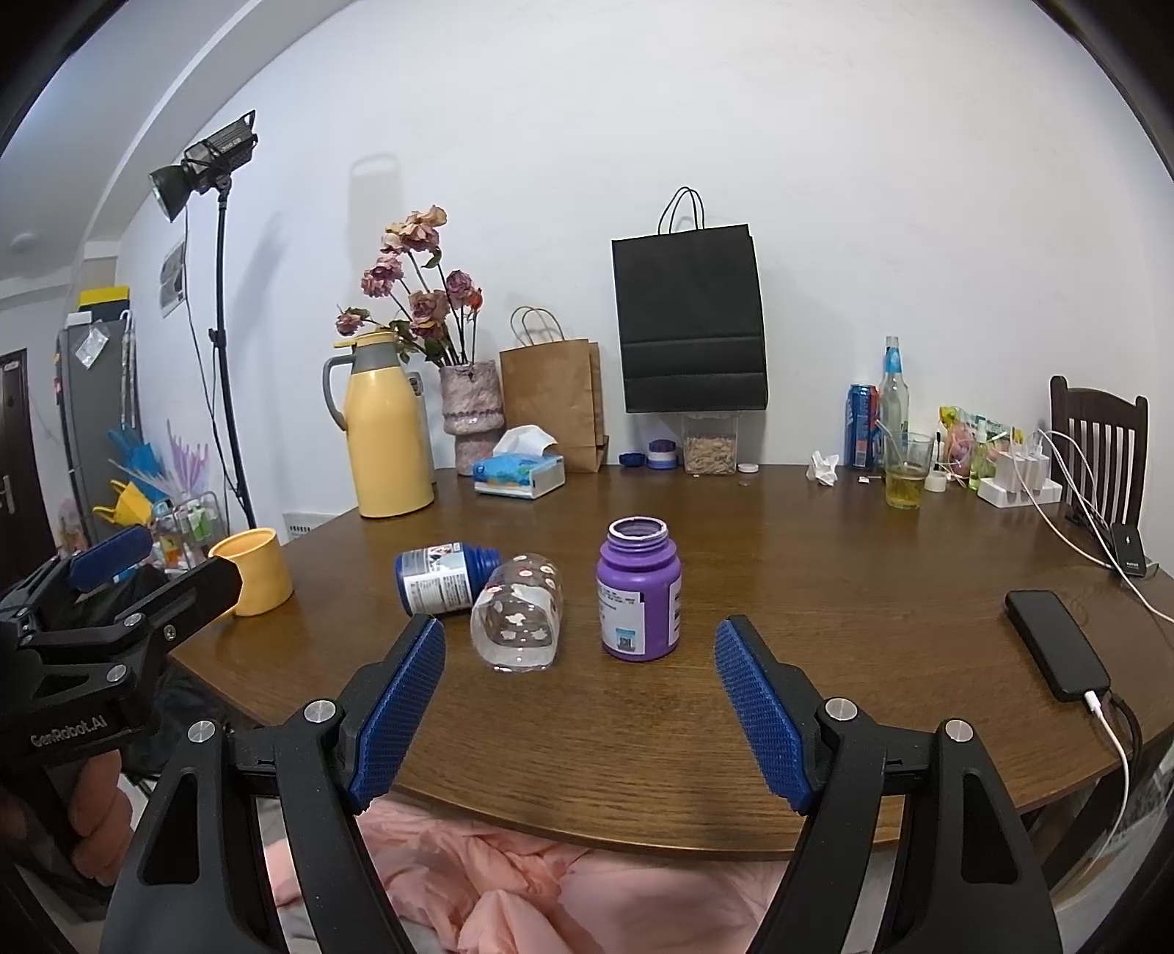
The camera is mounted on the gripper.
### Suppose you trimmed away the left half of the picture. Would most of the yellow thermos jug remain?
No.

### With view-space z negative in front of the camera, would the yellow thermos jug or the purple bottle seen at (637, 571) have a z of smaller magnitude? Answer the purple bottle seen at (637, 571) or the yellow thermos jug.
The purple bottle.

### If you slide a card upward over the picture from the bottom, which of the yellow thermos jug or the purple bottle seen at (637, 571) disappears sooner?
The purple bottle.

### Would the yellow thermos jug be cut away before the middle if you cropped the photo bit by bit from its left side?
Yes.

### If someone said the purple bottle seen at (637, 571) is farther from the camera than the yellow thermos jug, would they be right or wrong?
Wrong.

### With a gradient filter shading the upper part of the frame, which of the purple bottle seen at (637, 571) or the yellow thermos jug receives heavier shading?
The yellow thermos jug.

